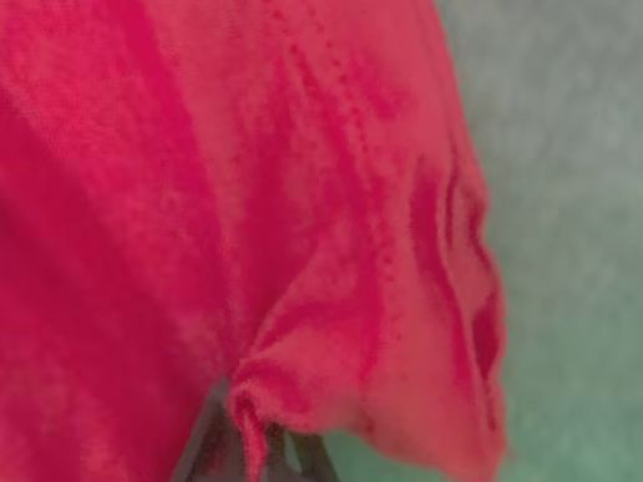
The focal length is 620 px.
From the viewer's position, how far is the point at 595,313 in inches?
4.16

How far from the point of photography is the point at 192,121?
10.3cm

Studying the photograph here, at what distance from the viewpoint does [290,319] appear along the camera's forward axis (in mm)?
97

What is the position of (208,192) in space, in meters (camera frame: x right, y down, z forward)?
(-0.019, -0.008, 0.103)

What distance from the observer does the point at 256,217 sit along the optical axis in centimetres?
10.2

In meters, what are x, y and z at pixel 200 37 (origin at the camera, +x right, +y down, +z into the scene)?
(-0.020, -0.033, 0.102)

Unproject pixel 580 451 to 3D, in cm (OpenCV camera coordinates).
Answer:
(4.2, 3.5, 10.5)

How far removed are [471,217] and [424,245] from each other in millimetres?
11

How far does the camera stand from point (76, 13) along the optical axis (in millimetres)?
105

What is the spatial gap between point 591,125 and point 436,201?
30mm

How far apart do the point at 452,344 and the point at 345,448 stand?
0.083 ft

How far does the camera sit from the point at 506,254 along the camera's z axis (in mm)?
106

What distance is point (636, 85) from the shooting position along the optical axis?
10.7 centimetres

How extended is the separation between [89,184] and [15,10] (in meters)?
0.034

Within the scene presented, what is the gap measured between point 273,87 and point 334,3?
1.6 centimetres

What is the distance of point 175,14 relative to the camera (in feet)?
0.335

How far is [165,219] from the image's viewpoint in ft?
0.342
